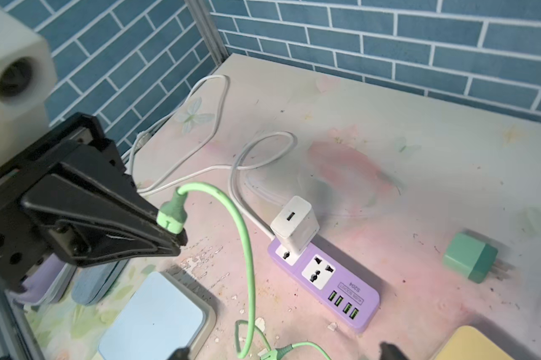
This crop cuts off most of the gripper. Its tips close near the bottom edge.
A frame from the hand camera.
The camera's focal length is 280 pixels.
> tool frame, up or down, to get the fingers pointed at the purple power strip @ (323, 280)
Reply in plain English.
Go down.
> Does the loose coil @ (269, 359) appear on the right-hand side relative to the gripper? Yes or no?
no
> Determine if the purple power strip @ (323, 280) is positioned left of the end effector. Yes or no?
no
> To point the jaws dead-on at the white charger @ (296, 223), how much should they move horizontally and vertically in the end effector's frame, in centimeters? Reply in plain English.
It's 2.2 centimetres right and 10.0 centimetres down in the gripper's frame.
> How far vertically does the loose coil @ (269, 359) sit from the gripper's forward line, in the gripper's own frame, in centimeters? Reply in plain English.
Move 24.5 centimetres down.
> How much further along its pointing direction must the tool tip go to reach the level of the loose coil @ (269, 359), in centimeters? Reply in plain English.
Looks like 17.3 centimetres.
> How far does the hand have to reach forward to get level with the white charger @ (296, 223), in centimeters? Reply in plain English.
Looks like 24.4 centimetres.
